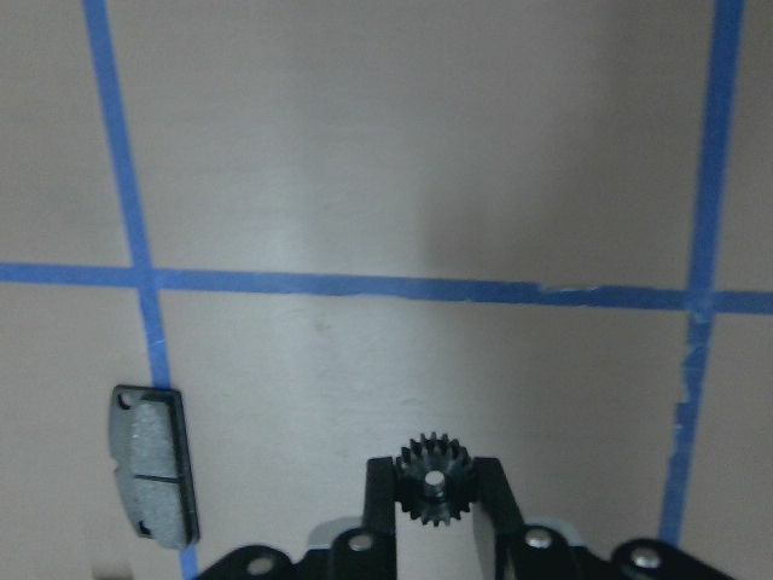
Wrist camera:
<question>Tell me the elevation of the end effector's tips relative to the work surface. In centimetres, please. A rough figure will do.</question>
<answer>around 10 cm</answer>
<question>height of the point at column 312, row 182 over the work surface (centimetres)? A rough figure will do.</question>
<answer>around 0 cm</answer>
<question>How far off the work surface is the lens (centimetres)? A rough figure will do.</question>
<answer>around 23 cm</answer>
